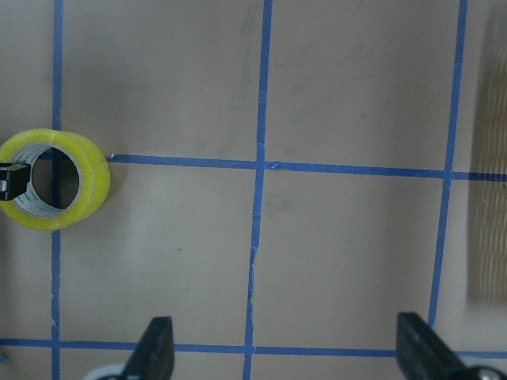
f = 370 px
<question>Advance the TCP 20 cm along its approach direction: would it remain short of the tape located at 28,210?
Options: No | Yes</question>
<answer>Yes</answer>
<question>I want to point straight at the tape located at 28,210. In my camera view, up or down?
Options: down | up</question>
<answer>up</answer>
<question>How far do the fingertips need to slide left or right to match up with the tape located at 28,210?
Options: right 26.3 cm | left 26.3 cm</question>
<answer>left 26.3 cm</answer>
